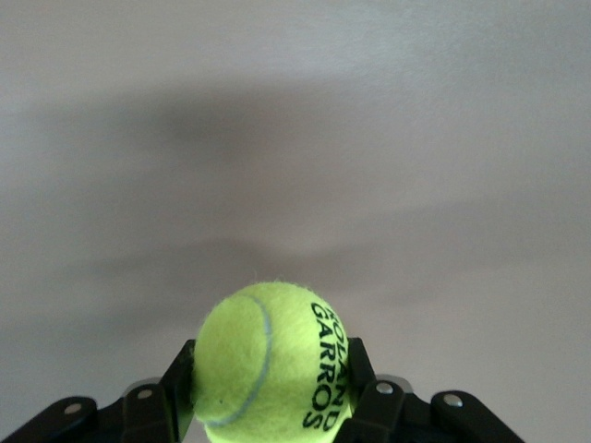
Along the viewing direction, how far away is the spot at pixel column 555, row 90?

196 mm.

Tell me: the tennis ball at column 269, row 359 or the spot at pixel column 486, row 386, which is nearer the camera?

The tennis ball at column 269, row 359.

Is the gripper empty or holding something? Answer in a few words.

Holding something

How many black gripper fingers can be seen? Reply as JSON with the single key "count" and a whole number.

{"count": 2}

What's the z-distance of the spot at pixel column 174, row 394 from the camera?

117 mm.

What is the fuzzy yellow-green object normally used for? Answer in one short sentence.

It is used for playing tennis.

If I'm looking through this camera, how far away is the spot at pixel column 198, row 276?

232 mm.

